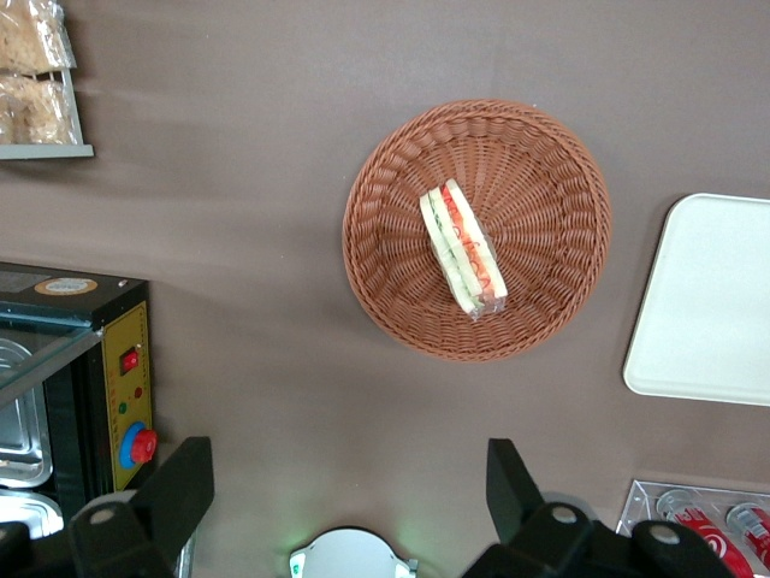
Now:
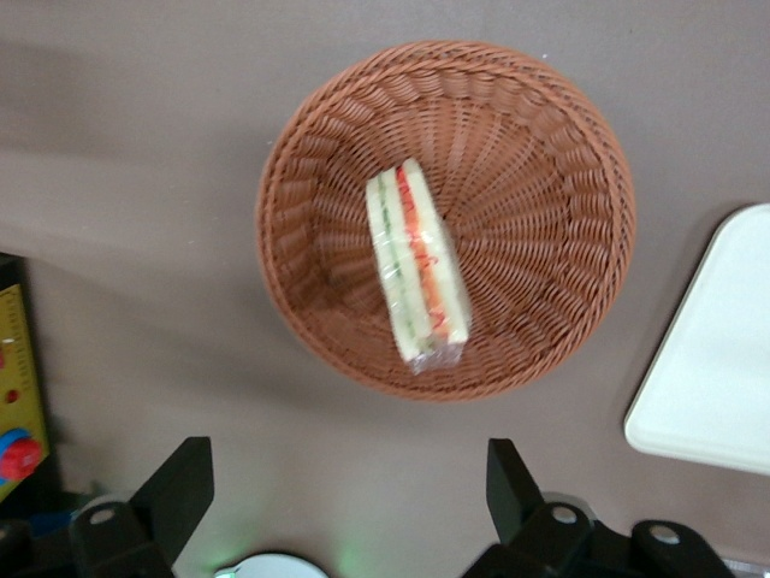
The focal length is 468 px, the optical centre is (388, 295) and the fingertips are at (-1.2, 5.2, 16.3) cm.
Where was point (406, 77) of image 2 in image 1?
[446, 125]
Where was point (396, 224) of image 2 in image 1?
[446, 224]
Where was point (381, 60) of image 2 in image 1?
[431, 114]
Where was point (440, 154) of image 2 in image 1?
[470, 175]
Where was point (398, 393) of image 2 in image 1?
[451, 356]
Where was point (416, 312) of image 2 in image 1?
[469, 279]
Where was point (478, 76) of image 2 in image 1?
[494, 120]
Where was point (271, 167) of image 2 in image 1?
[356, 190]
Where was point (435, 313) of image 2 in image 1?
[483, 278]
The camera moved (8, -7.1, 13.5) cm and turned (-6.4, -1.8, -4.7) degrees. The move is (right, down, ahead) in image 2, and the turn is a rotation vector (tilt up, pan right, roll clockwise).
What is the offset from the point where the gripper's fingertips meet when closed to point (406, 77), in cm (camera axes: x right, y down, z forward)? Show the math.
Match in image 1: (446, 125)
Lens distortion: small
With the camera's turn undone = (446, 125) rotated by (6.4, 1.8, 4.7) degrees = (481, 68)
Disparity in x = 481 − 406 = 75 px
Pixels from centre = 481 − 388 = 93 px
Depth = (focal length × move right − pixels from centre × move ahead) / disparity = (468 × 8 − 93 × 13.5) / 75 = (3744 − 1255.5) / 75 = 2488.5 / 75 = 33.2 cm
Right of the camera = (x − centre x) × depth / focal length = (406 − 388) × 33.2 / 468 = 1.3 cm
Down from the camera = (y − centre y) × depth / focal length = (77 − 295) × 33.2 / 468 = -15.5 cm
From the fingertips = (right, down, depth) − fingertips = (1.3, -15.5, 33.2) − (-1.2, 5.2, 16.3) = (2.5, -20.7, 16.9) cm
Between the fingers? no
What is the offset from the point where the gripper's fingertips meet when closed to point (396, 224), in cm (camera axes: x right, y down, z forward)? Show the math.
Match in image 1: (446, 224)
Lens distortion: small
With the camera's turn undone = (446, 224) rotated by (6.4, 1.8, 4.7) degrees = (470, 175)
Disparity in x = 470 − 396 = 74 px
Pixels from centre = 470 − 388 = 82 px
Depth = (focal length × move right − pixels from centre × move ahead) / disparity = (468 × 8 − 82 × 13.5) / 74 = (3744 − 1107) / 74 = 2637 / 74 = 35.6 cm
Right of the camera = (x − centre x) × depth / focal length = (396 − 388) × 35.6 / 468 = 0.6 cm
Down from the camera = (y − centre y) × depth / focal length = (224 − 295) × 35.6 / 468 = -5.4 cm
From the fingertips = (right, down, depth) − fingertips = (0.6, -5.4, 35.6) − (-1.2, 5.2, 16.3) = (1.8, -10.6, 19.3) cm
Between the fingers? no
